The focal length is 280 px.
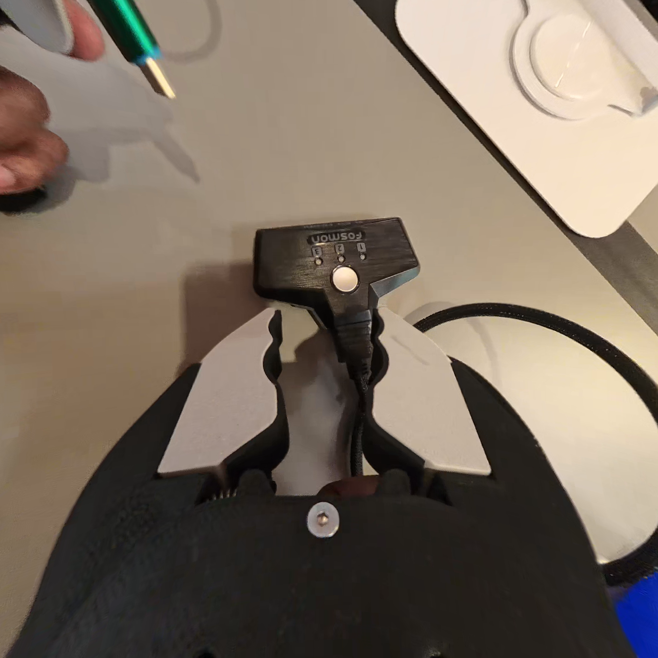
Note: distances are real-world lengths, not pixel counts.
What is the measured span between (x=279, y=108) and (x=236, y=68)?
37 millimetres

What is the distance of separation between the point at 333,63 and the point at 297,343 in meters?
0.19

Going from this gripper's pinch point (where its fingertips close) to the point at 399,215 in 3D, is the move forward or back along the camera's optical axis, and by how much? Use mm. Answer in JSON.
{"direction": "forward", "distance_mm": 42}

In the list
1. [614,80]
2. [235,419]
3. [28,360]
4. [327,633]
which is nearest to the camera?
[327,633]

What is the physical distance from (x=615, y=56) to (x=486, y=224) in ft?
0.53

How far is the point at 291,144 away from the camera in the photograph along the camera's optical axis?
0.18 meters

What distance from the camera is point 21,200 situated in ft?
0.51

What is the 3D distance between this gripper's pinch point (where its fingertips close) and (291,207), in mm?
81

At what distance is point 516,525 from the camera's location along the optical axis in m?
0.05

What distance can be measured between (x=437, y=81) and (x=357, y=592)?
0.27m

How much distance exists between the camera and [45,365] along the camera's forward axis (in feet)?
0.51

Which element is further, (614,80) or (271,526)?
(614,80)

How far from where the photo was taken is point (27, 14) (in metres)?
0.10

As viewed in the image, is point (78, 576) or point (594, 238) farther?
point (594, 238)

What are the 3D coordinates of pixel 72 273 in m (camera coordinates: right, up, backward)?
(-0.147, 0.032, -0.159)

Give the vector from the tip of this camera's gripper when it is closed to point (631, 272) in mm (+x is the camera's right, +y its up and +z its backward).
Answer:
(228, 34, -62)

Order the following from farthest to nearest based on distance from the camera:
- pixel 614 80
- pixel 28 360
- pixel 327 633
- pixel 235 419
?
pixel 614 80 → pixel 28 360 → pixel 235 419 → pixel 327 633

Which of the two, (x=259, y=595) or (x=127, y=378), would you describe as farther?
(x=127, y=378)

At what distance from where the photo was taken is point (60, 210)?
160 mm

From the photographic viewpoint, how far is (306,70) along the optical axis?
18.4 cm

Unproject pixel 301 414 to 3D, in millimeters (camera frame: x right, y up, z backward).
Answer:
(-17, -53, -170)

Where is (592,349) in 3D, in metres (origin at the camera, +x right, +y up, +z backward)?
(0.152, -0.012, -0.159)

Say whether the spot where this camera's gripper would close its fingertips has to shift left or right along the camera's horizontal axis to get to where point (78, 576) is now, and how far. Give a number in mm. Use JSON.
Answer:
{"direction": "left", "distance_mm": 41}

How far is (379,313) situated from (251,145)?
0.14m

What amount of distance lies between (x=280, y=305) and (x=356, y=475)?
4.51 inches

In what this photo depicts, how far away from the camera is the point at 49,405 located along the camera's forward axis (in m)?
0.15

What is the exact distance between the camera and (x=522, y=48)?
0.20 metres
